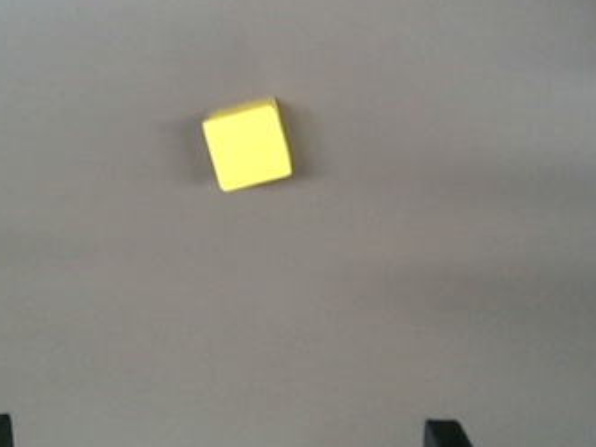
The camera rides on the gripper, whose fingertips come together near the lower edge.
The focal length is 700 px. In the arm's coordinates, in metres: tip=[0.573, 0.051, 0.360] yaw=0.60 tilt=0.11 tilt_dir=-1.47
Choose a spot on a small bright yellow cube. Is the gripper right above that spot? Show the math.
Small bright yellow cube: at (249, 148)
Spot straight below the gripper: (274, 174)
Gap right in the picture ≈ -0.017 m
Gap up in the picture ≈ 0.018 m
Picture right, in the arm's axes = (cos(yaw), sin(yaw)) = (cos(0.60), sin(0.60)) = (0.825, 0.565)
Picture up, in the arm's axes = (-sin(yaw), cos(yaw)) = (-0.565, 0.825)
Move = gap right × picture right + gap up × picture up = -0.017 × (0.825, 0.565) + 0.018 × (-0.565, 0.825) = (-0.024, 0.005) m
Target = tip + move = (0.573, 0.051) + (-0.024, 0.005) = (0.549, 0.056) m
Length of the move = √((-0.024)² + 0.005²) = 0.025 m
Lined up (within 0.02 m)? 0.025 ≥ 0.02, so no
